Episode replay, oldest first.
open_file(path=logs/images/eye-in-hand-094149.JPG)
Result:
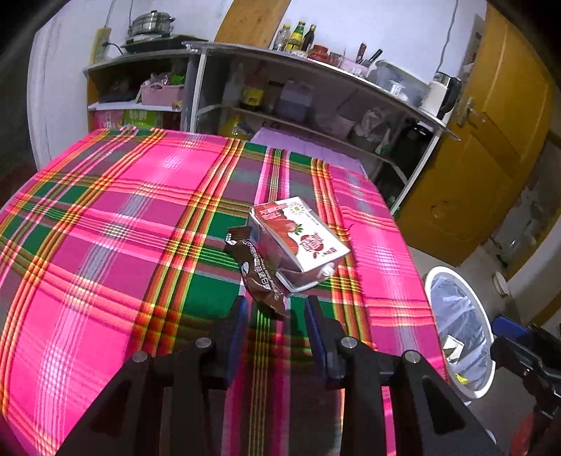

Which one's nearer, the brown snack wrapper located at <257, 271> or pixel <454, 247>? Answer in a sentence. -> Depth-wise, of the brown snack wrapper located at <257, 271> and pixel <454, 247>, the nearer is the brown snack wrapper located at <257, 271>.
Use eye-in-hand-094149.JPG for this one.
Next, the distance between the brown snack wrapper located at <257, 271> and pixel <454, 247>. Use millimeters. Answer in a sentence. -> Measured point to point, the brown snack wrapper located at <257, 271> and pixel <454, 247> are 1580 mm apart.
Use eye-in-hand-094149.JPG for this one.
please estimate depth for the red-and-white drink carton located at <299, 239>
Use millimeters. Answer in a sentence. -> Relative to the camera, the red-and-white drink carton located at <299, 239> sits at a depth of 158 mm.
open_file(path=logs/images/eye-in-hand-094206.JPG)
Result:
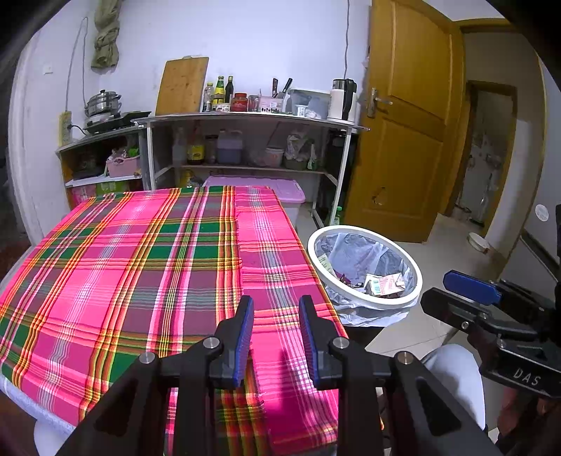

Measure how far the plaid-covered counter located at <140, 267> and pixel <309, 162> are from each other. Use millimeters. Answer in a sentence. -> The distance separating the plaid-covered counter located at <140, 267> and pixel <309, 162> is roughly 1209 mm.
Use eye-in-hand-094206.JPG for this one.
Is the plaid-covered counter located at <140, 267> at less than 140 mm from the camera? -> no
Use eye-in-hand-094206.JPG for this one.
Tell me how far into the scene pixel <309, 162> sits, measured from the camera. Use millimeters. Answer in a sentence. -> From the look of it, pixel <309, 162> is 1270 mm from the camera.
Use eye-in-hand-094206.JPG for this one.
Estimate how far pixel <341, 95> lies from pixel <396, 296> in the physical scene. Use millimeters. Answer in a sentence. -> In the real scene, pixel <396, 296> and pixel <341, 95> are separated by 935 mm, point to point.
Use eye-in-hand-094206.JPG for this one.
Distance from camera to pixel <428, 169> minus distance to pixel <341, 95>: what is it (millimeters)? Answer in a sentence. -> Along the viewing axis, pixel <428, 169> lies beyond pixel <341, 95> by 344 mm.
